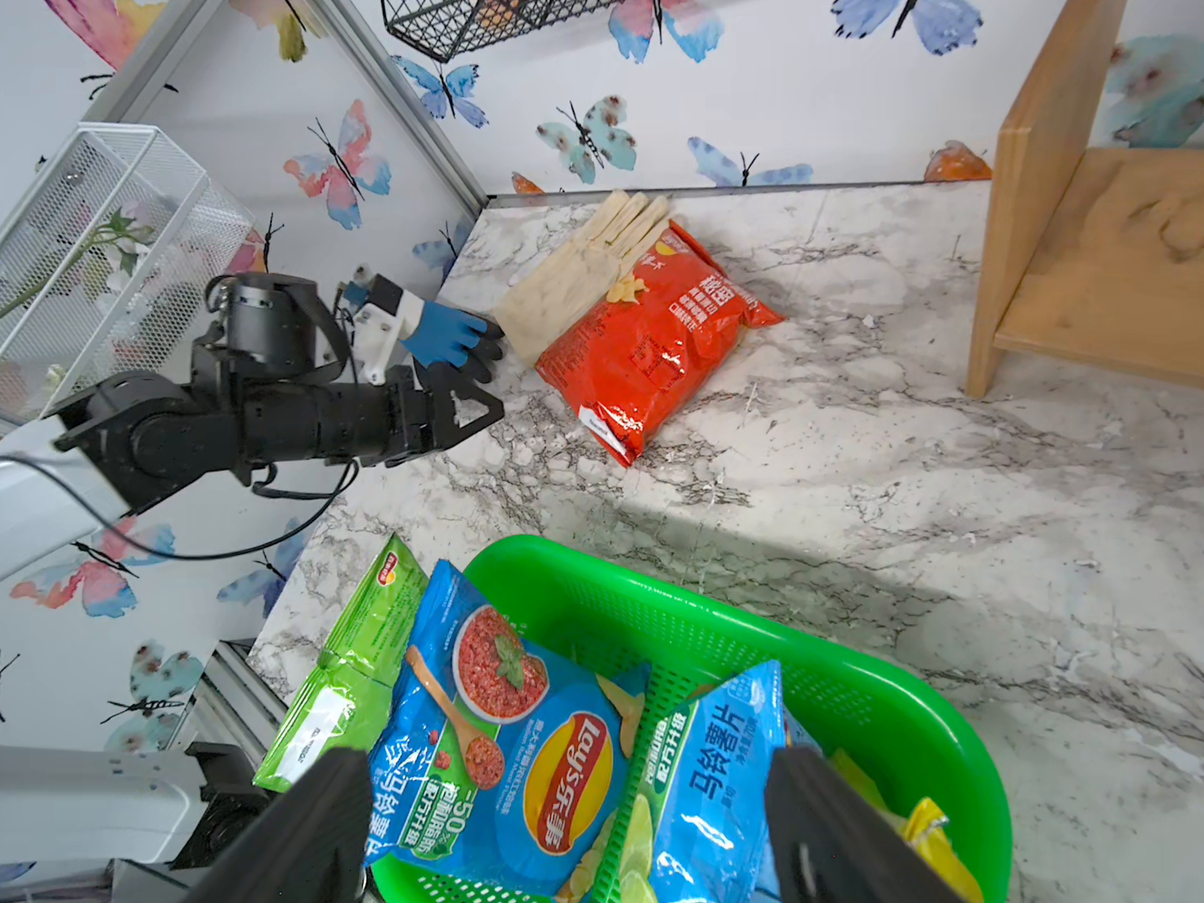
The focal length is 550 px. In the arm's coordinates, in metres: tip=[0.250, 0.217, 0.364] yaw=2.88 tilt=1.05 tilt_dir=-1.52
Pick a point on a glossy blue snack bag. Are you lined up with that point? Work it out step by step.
Glossy blue snack bag: at (497, 810)
Spot straight below the gripper: (749, 793)
Error right in the picture: about -0.154 m
Error up in the picture: about -0.008 m
Picture right, in the arm's axes = (cos(yaw), sin(yaw)) = (cos(2.88), sin(2.88)) = (-0.966, 0.259)
Picture up, in the arm's axes = (-sin(yaw), cos(yaw)) = (-0.259, -0.966)
Move = error right * picture right + error up * picture up = -0.154 * (-0.966, 0.259) + (-0.008) * (-0.259, -0.966) = (0.151, -0.032) m
Goal = tip + move = (0.250, 0.217) + (0.151, -0.032) = (0.401, 0.185) m
Distance to move = sqrt(0.151^2 + (-0.032)^2) = 0.154 m
Lined up (within 0.02 m)? 0.154 >= 0.02, so no
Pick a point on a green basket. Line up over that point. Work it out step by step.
Green basket: at (914, 725)
Spot straight below the gripper: (749, 793)
Error right in the picture: about 0.071 m
Error up in the picture: about 0.030 m
Picture right, in the arm's axes = (cos(yaw), sin(yaw)) = (cos(2.88), sin(2.88)) = (-0.966, 0.259)
Picture up, in the arm's axes = (-sin(yaw), cos(yaw)) = (-0.259, -0.966)
Move = error right * picture right + error up * picture up = 0.071 * (-0.966, 0.259) + 0.030 * (-0.259, -0.966) = (-0.076, -0.011) m
Goal = tip + move = (0.250, 0.217) + (-0.076, -0.011) = (0.174, 0.206) m
Distance to move = sqrt((-0.076)^2 + (-0.011)^2) = 0.077 m
Lined up before the move (within 0.02 m)? 0.077 >= 0.02, so no
